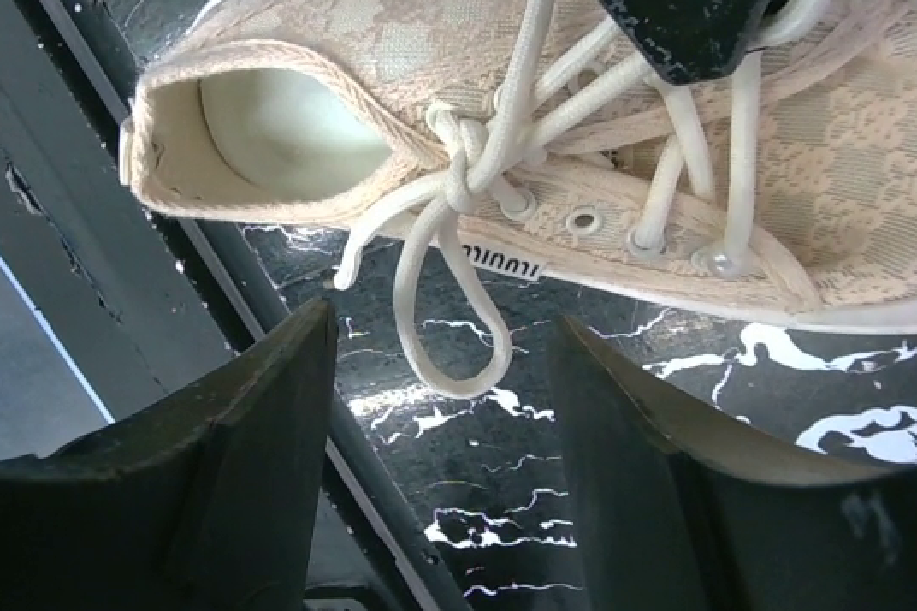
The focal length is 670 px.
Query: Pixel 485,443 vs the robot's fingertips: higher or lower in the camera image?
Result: Lower
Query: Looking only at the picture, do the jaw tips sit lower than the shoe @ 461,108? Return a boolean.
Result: True
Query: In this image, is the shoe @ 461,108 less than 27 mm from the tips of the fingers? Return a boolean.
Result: False
